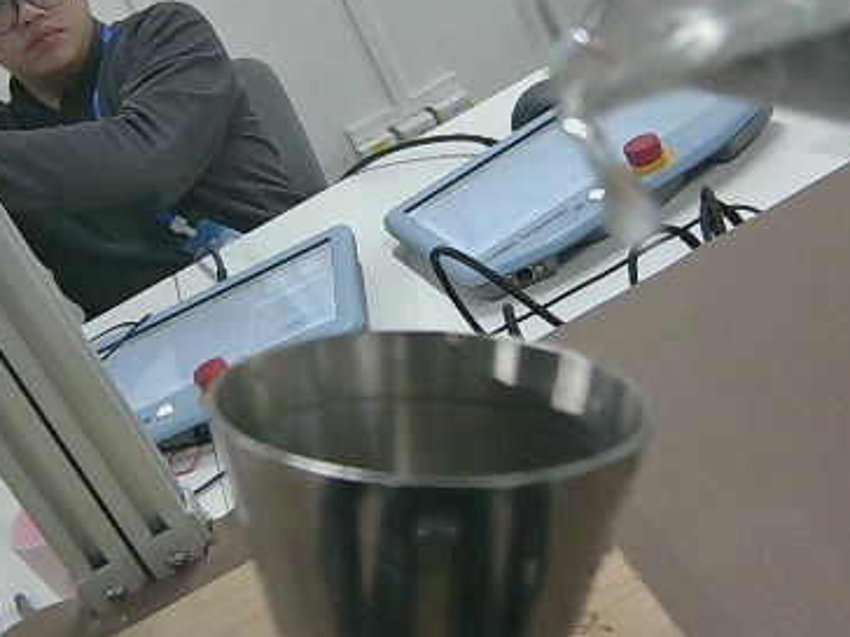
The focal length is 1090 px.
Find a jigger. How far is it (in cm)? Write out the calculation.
Location: (430, 519)
Edges: (248, 541), (610, 541)
Size in the image = 610 - 248 = 362 px
Real size: about 4.8 cm
Distance from the camera = focal length * real size / size in the image = 1090 * 4.8 / 362 = 14.5 cm
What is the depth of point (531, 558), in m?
0.135
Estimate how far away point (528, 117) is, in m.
1.085
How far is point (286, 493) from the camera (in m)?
0.137
